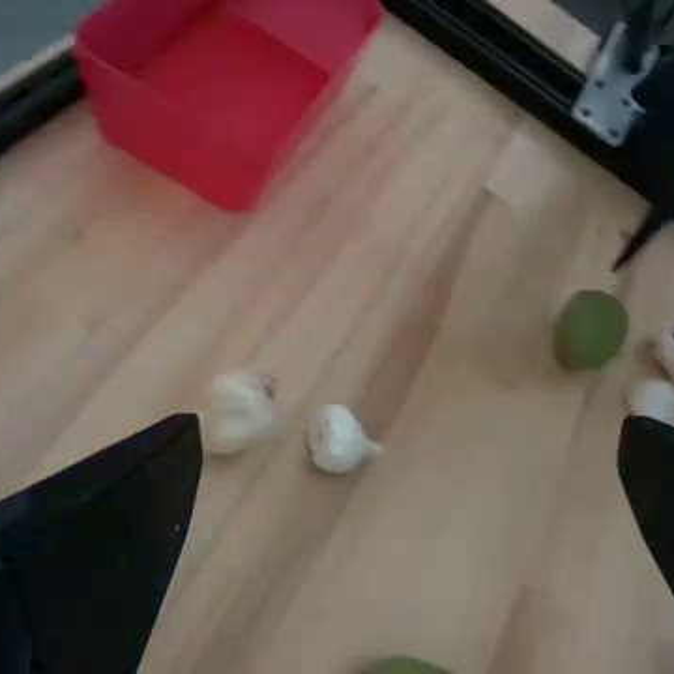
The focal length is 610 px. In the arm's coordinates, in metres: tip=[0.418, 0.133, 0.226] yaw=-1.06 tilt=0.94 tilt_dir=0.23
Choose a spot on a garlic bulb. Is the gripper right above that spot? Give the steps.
Garlic bulb: at (343, 448)
Where the gripper would land: (224, 608)
Error right in the picture ≈ 0.047 m
Error up in the picture ≈ 0.076 m
Picture right, in the arm's axes = (cos(yaw), sin(yaw)) = (cos(-1.06), sin(-1.06)) = (0.489, -0.872)
Picture up, in the arm's axes = (-sin(yaw), cos(yaw)) = (0.872, 0.489)
Move = error right * picture right + error up * picture up = 0.047 * (0.489, -0.872) + 0.076 * (0.872, 0.489) = (0.089, -0.004) m
New position = tip + move = (0.418, 0.133) + (0.089, -0.004) = (0.507, 0.129) m
Distance to move = sqrt(0.089^2 + (-0.004)^2) = 0.089 m
Lined up (within 0.02 m)? 0.089 >= 0.02, so no
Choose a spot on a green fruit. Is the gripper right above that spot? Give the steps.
Green fruit: at (592, 321)
Where the gripper would land: (224, 608)
Error right in the picture ≈ 0.215 m
Error up in the picture ≈ 0.181 m
Picture right, in the arm's axes = (cos(yaw), sin(yaw)) = (cos(-1.06), sin(-1.06)) = (0.489, -0.872)
Picture up, in the arm's axes = (-sin(yaw), cos(yaw)) = (0.872, 0.489)
Move = error right * picture right + error up * picture up = 0.215 * (0.489, -0.872) + 0.181 * (0.872, 0.489) = (0.263, -0.099) m
New position = tip + move = (0.418, 0.133) + (0.263, -0.099) = (0.681, 0.034) m
Distance to move = sqrt(0.263^2 + (-0.099)^2) = 0.281 m
Lined up (within 0.02 m)? 0.281 >= 0.02, so no
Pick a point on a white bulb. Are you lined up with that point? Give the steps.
White bulb: at (658, 401)
Where the gripper would land: (224, 608)
Error right in the picture ≈ 0.277 m
Error up in the picture ≈ 0.140 m
Picture right, in the arm's axes = (cos(yaw), sin(yaw)) = (cos(-1.06), sin(-1.06)) = (0.489, -0.872)
Picture up, in the arm's axes = (-sin(yaw), cos(yaw)) = (0.872, 0.489)
Move = error right * picture right + error up * picture up = 0.277 * (0.489, -0.872) + 0.140 * (0.872, 0.489) = (0.258, -0.173) m
New position = tip + move = (0.418, 0.133) + (0.258, -0.173) = (0.676, -0.040) m
Distance to move = sqrt(0.258^2 + (-0.173)^2) = 0.311 m
Lined up (within 0.02 m)? 0.311 >= 0.02, so no
